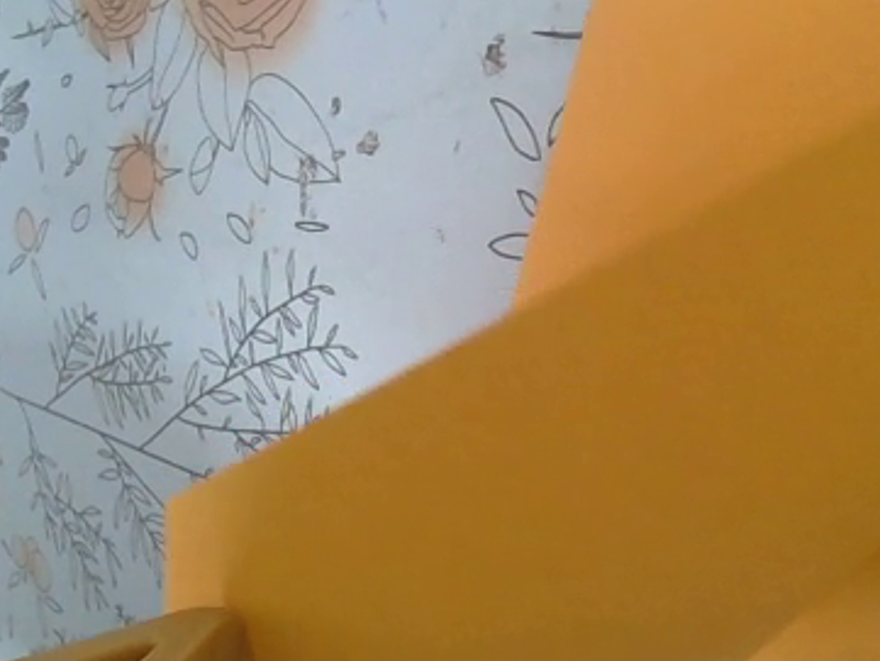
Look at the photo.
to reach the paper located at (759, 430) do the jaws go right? Yes
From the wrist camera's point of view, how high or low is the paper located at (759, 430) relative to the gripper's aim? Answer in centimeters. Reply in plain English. Looks like 2.8 centimeters up.
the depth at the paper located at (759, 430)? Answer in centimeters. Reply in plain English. The camera is 7.8 centimeters from the paper located at (759, 430).
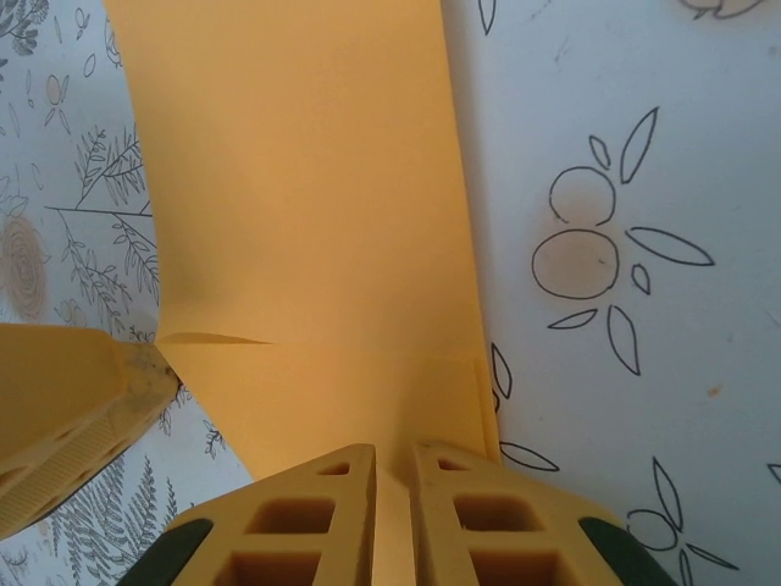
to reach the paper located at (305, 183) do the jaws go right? No
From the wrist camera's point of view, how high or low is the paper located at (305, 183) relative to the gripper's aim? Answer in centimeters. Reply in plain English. Looks like 4.9 centimeters up.
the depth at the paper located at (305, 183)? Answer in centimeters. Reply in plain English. The camera is 9.8 centimeters from the paper located at (305, 183).
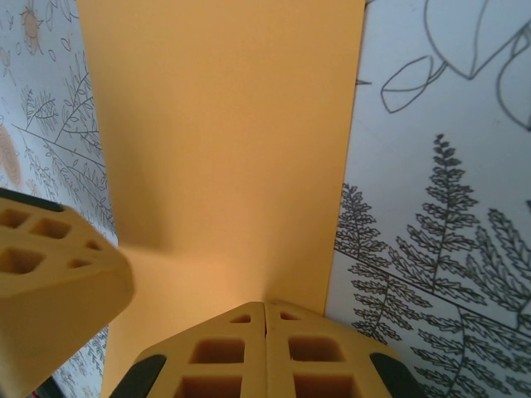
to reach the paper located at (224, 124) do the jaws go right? No
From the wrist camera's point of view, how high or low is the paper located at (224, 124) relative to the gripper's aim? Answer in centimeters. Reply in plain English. Looks like 5.2 centimeters up.
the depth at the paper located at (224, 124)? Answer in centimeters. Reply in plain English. The camera is 8.3 centimeters from the paper located at (224, 124).
